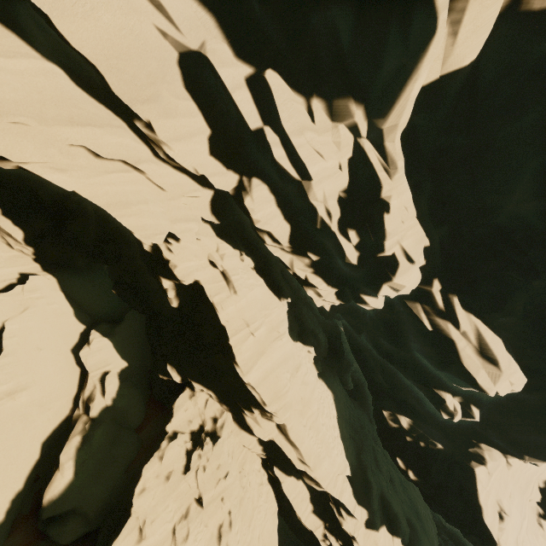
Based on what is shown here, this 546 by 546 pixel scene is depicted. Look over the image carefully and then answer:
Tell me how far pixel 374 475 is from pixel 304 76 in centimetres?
2418

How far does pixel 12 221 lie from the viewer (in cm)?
1493

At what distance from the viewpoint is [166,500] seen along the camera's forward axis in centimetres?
1105

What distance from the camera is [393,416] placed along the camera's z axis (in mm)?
19891

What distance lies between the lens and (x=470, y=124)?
40.4ft

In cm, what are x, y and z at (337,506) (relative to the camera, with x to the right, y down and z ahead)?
(384, 1390, 1627)

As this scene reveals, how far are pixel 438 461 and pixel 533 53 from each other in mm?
21239

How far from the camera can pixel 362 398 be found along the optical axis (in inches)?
1093

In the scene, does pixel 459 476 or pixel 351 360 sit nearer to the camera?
pixel 459 476

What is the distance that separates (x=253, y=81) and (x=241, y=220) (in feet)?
22.9

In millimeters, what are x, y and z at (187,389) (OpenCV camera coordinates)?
(-4755, 6458, 15141)

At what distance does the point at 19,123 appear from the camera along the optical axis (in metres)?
6.70

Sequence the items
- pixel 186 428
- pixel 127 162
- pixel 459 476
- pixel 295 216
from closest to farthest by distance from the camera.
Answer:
pixel 127 162, pixel 295 216, pixel 186 428, pixel 459 476

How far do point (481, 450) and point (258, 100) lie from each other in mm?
23901

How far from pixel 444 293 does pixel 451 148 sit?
729 cm

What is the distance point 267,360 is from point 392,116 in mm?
11710

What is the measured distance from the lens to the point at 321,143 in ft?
32.5

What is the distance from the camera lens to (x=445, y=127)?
12.1 m

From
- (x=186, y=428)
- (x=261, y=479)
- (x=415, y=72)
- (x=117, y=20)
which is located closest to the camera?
(x=117, y=20)

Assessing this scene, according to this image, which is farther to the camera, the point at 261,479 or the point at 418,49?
the point at 261,479

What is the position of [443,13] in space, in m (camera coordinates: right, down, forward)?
(3.86, -5.90, 6.20)

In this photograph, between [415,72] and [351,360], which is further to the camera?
[351,360]

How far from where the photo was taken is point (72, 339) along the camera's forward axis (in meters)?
16.0
